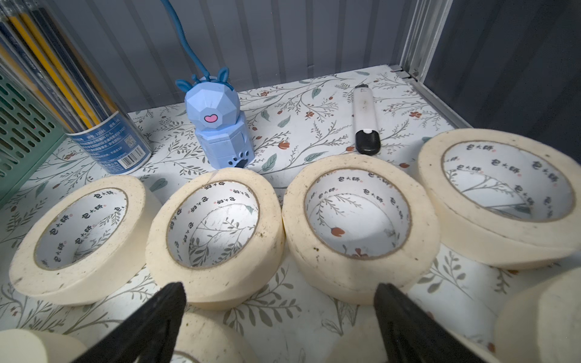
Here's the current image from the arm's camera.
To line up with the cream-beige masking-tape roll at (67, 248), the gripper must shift left.
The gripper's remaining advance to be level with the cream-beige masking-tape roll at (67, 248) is ten centimetres.
